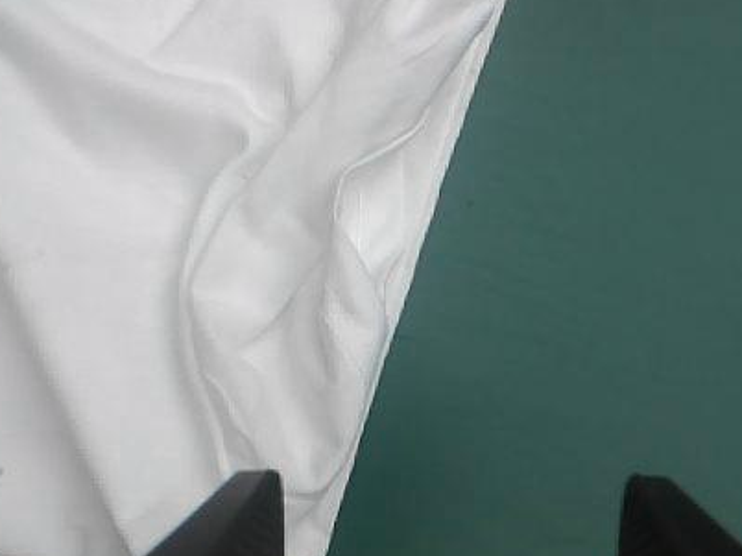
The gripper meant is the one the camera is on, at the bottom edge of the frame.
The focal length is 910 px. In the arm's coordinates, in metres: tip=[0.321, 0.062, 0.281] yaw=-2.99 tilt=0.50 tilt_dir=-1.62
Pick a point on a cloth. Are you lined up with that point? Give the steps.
Cloth: at (155, 124)
Spot straight below the gripper: (380, 464)
Gap right in the picture ≈ -0.080 m
Gap up in the picture ≈ 0.115 m
Picture right, in the arm's axes = (cos(yaw), sin(yaw)) = (cos(-2.99), sin(-2.99)) = (-0.989, -0.151)
Picture up, in the arm's axes = (-sin(yaw), cos(yaw)) = (0.151, -0.989)
Move = gap right * picture right + gap up * picture up = -0.080 * (-0.989, -0.151) + 0.115 * (0.151, -0.989) = (0.096, -0.102) m
Target = tip + move = (0.321, 0.062) + (0.096, -0.102) = (0.417, -0.040) m
Length of the move = sqrt(0.096^2 + (-0.102)^2) = 0.140 m
Lined up (within 0.02 m)? 0.140 >= 0.02, so no
